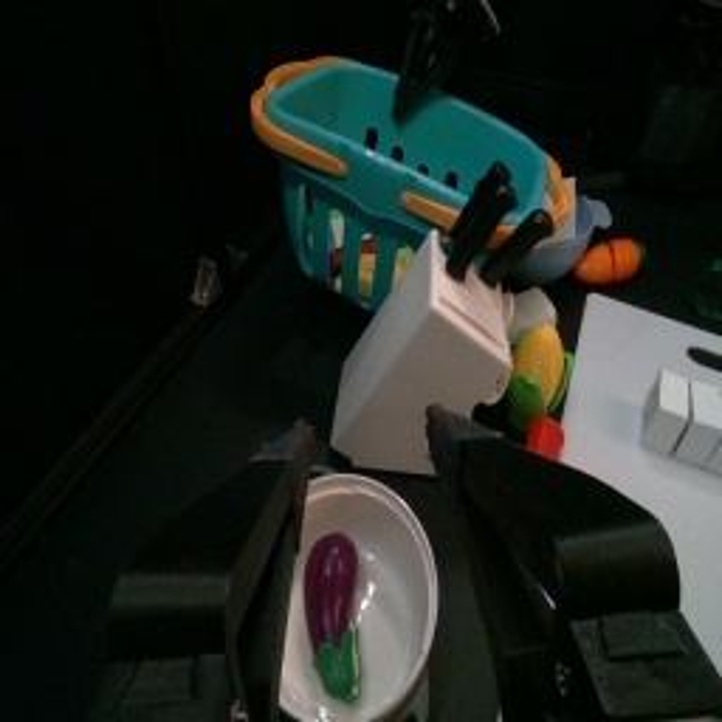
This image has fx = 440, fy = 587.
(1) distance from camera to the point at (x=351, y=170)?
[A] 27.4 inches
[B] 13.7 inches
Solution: B
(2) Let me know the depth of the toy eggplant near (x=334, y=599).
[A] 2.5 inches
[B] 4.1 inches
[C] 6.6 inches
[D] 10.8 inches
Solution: D
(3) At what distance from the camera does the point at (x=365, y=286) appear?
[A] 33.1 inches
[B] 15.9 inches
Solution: B
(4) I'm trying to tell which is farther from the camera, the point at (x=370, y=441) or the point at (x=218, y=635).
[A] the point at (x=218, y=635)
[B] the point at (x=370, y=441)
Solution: B
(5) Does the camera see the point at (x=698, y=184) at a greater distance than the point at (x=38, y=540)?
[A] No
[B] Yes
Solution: B
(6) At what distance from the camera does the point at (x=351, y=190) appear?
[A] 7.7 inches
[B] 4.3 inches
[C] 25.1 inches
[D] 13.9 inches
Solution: D
